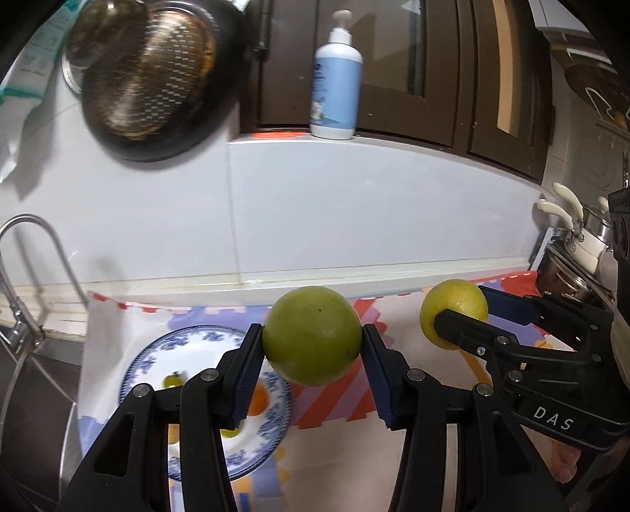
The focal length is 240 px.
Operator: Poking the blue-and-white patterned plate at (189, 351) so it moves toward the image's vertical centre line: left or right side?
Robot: left
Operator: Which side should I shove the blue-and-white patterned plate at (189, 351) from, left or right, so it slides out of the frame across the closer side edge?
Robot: right
